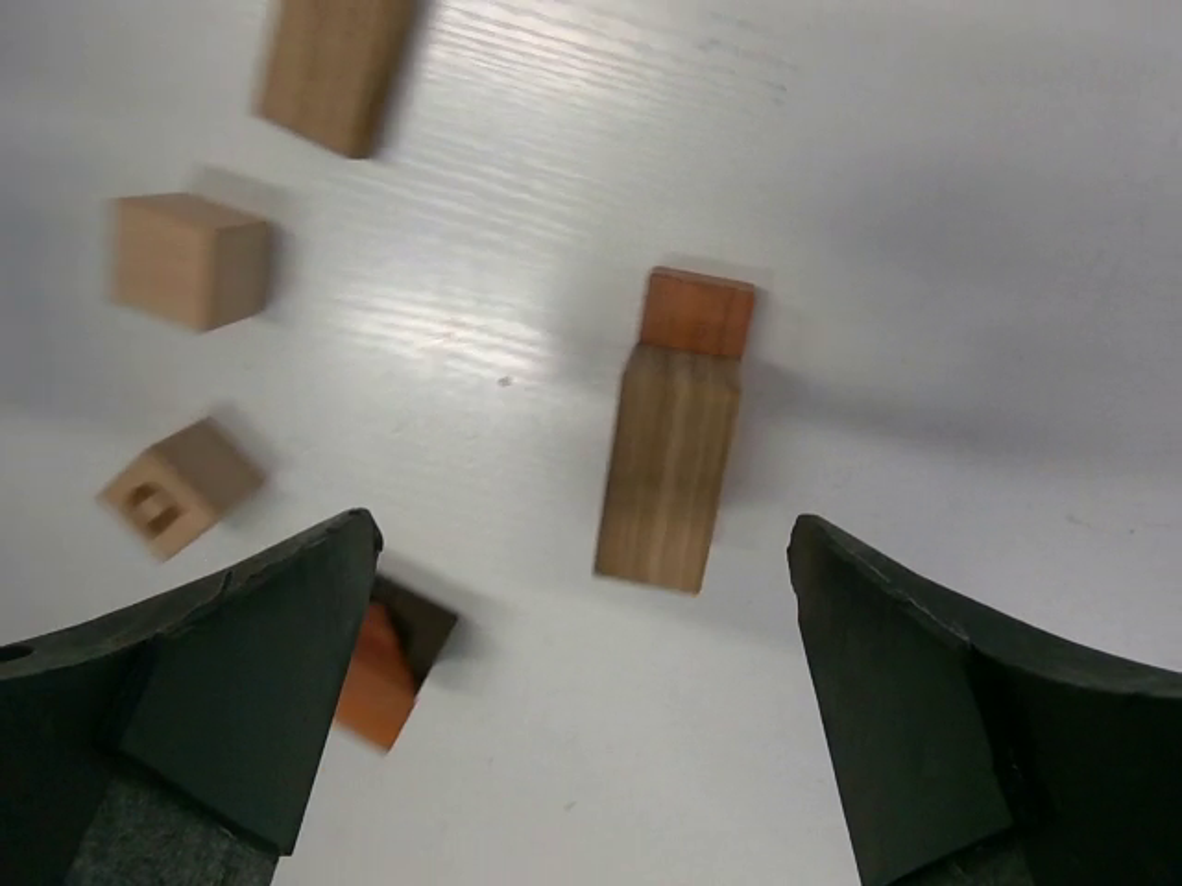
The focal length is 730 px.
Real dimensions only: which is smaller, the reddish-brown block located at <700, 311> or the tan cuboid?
the reddish-brown block

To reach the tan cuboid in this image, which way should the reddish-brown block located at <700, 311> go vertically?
down

